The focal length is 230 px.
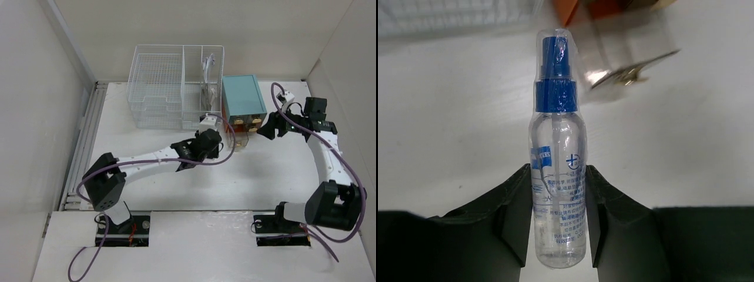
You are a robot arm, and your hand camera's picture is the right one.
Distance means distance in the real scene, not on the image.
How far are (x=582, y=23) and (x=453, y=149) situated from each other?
211mm

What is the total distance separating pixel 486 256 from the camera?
64 millimetres

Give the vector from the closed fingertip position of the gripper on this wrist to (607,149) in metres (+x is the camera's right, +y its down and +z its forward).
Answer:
(0.056, -0.010, 0.139)

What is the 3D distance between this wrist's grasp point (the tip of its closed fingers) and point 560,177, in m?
0.026

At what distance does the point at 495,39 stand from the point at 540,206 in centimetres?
21.0

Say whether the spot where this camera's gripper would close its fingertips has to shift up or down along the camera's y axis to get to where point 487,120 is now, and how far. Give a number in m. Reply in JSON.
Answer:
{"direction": "up", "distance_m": 0.042}

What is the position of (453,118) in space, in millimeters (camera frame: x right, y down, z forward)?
(-121, -27, 244)

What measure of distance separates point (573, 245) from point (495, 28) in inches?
9.52

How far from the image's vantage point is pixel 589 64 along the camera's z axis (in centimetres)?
28.3

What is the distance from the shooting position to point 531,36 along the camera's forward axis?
266 millimetres

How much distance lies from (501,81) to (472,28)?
0.214 feet

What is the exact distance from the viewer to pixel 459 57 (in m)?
0.246

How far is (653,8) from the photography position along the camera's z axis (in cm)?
30.7

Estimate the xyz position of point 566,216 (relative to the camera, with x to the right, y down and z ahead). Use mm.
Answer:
(-1, 39, 124)

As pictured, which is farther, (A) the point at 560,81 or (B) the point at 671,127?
(B) the point at 671,127

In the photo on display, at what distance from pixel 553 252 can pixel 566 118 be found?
0.073 m

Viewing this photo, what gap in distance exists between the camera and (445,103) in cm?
24.2

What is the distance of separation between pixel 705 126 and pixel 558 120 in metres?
0.293

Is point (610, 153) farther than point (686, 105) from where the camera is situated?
No

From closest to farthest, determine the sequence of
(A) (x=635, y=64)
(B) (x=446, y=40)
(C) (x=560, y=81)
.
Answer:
(C) (x=560, y=81) < (B) (x=446, y=40) < (A) (x=635, y=64)

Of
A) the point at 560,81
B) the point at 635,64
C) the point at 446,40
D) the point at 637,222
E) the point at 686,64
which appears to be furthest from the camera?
the point at 686,64

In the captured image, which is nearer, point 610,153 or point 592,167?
point 592,167

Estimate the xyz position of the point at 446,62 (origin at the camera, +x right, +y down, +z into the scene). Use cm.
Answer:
(-12.9, -8.8, 24.3)

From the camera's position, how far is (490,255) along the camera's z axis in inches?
2.60

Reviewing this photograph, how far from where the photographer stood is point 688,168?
0.318 meters

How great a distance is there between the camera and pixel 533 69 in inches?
10.48

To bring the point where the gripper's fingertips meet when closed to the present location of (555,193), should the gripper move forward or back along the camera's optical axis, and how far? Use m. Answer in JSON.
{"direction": "back", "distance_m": 0.026}
